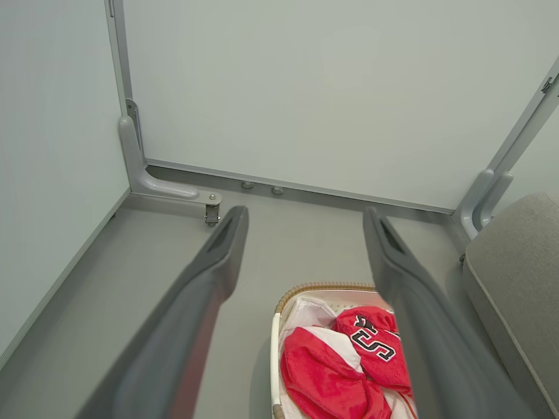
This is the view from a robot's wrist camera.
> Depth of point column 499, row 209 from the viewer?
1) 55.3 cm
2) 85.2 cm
2)
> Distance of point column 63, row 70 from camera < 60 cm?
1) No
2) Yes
2)
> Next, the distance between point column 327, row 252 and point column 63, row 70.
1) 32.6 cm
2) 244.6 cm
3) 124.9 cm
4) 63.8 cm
4)
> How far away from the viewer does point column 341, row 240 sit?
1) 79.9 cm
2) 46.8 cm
1)
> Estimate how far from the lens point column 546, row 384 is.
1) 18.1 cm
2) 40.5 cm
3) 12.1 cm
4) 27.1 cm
2)
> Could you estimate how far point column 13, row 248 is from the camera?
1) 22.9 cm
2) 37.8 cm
2)
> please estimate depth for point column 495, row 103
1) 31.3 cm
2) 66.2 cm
2)
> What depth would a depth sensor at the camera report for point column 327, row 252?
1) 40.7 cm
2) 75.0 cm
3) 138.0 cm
2)
